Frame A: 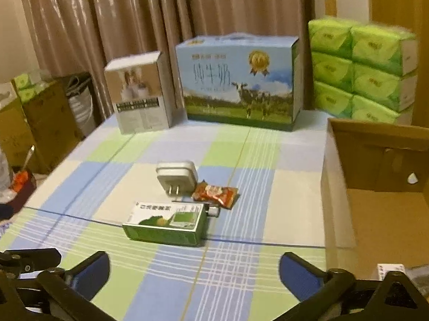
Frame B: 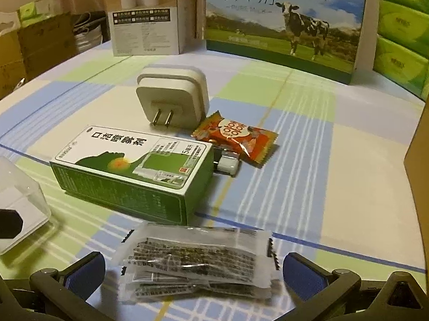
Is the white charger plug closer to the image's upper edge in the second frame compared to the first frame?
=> yes
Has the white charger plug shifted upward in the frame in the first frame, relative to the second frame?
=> no
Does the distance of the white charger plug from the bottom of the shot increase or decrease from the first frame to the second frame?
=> increase
